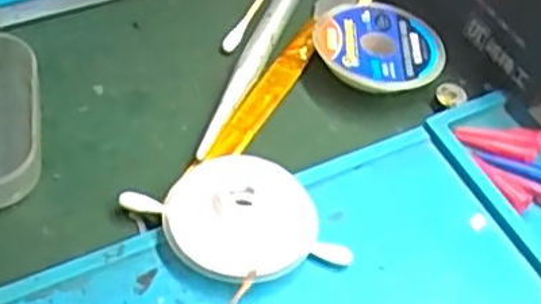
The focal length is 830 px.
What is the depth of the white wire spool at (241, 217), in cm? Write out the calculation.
Opposite edges: (162, 217), (317, 217)
Real span ~ 4.6 cm
Apparent span = 317 - 162 = 155 px
Distance = focal length * real span / apparent span = 830 * 4.6 / 155 = 24.6 cm
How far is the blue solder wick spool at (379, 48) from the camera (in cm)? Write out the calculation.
Opposite edges: (314, 48), (444, 48)
Real span ~ 4.6 cm
Apparent span = 444 - 314 = 130 px
Distance = focal length * real span / apparent span = 830 * 4.6 / 130 = 29.4 cm
